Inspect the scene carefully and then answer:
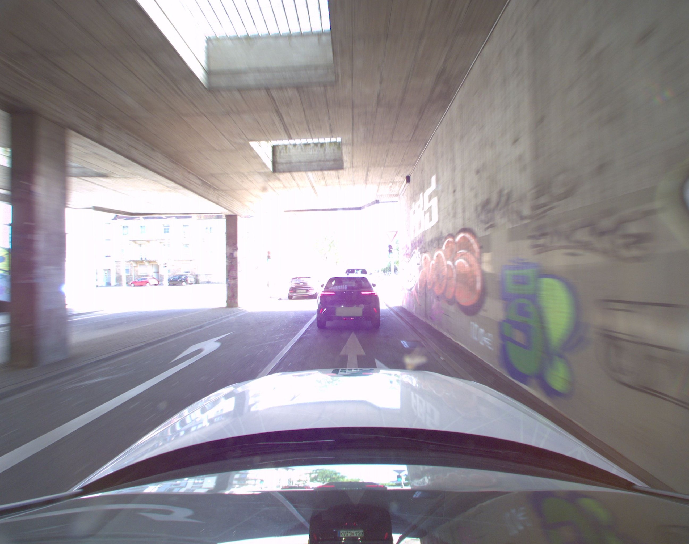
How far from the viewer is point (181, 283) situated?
40.3m

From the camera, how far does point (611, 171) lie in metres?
2.04

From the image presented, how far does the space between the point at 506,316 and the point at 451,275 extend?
6.62 ft

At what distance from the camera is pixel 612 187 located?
2043mm

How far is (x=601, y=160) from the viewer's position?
6.94 feet

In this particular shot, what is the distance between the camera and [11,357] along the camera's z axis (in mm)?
4879

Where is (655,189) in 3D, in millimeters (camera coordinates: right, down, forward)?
(2087, -547, 1758)

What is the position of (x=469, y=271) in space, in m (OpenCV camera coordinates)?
(2.15, 0.01, 4.61)

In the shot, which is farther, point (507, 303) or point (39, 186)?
point (39, 186)

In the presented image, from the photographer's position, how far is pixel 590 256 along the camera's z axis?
2.25 m

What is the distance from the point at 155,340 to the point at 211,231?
43553 mm

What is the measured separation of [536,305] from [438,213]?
11.9 ft

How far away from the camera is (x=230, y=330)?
23.0 ft

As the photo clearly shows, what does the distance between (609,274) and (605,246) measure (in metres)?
0.23

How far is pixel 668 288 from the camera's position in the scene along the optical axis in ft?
5.54

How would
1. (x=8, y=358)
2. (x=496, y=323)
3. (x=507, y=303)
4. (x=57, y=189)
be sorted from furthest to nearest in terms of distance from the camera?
(x=8, y=358), (x=57, y=189), (x=496, y=323), (x=507, y=303)

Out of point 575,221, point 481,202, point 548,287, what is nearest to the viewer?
point 575,221

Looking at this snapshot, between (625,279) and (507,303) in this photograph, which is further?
(507,303)

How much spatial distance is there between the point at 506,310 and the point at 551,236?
120 cm

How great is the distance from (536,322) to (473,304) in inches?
62.7

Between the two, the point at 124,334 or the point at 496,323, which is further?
the point at 124,334

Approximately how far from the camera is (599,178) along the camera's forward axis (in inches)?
84.4

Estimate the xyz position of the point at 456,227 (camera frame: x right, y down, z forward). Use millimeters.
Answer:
(2129, -845, 5125)
